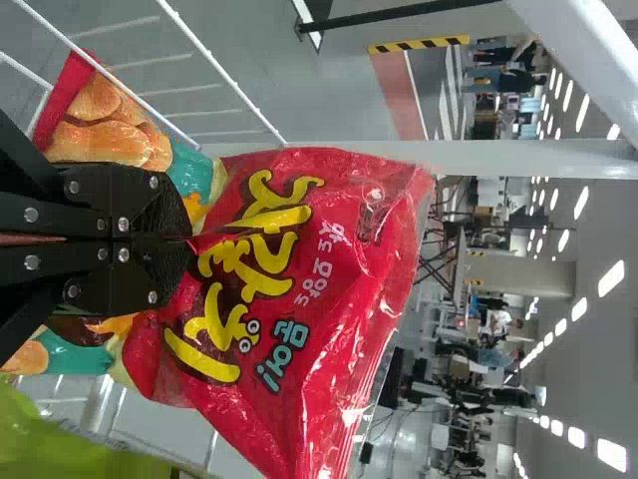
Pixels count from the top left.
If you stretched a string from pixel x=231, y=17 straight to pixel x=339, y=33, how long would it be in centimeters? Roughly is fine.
119cm
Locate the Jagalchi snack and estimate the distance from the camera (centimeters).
x=289, y=289, 15cm
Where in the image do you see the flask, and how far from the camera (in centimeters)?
no flask visible
